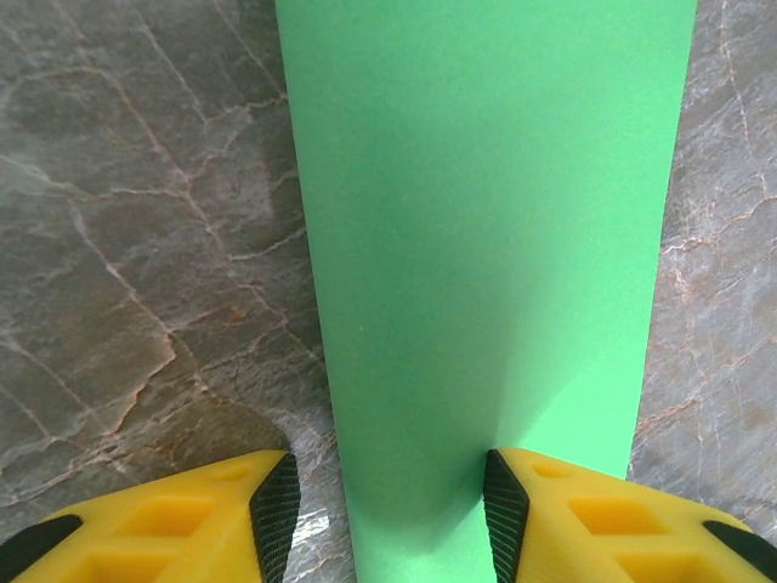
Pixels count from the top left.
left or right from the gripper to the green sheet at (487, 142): Right.
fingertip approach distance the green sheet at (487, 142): 0.5 in.
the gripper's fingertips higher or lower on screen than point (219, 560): Higher.
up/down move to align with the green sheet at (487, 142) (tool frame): Up by 2.4 in.
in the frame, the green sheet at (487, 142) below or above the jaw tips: Above.
